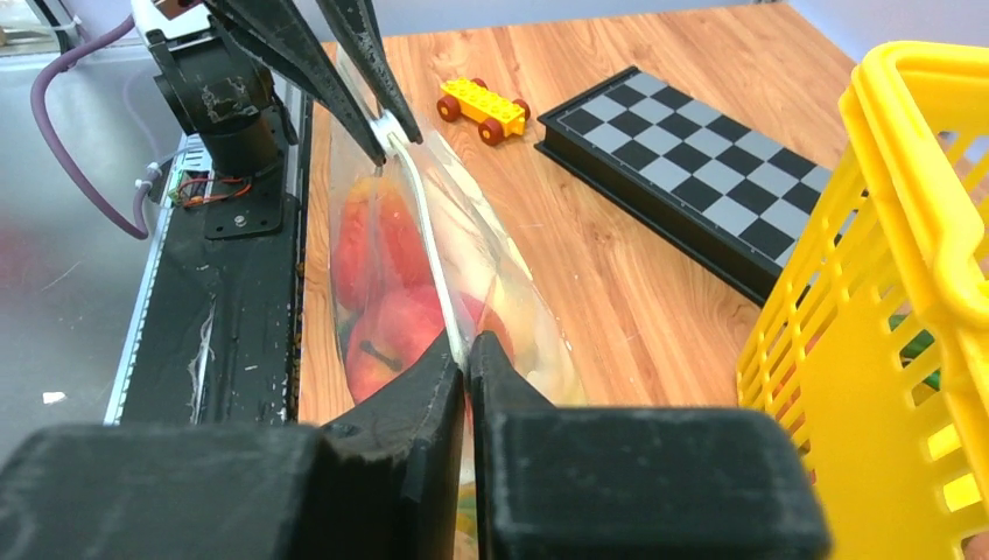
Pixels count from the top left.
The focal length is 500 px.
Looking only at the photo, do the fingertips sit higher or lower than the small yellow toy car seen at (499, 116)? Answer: lower
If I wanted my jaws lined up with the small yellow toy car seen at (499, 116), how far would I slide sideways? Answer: right: 0.6 in
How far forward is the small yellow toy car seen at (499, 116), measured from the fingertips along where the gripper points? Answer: 15.6 in
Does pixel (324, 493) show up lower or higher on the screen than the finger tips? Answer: lower
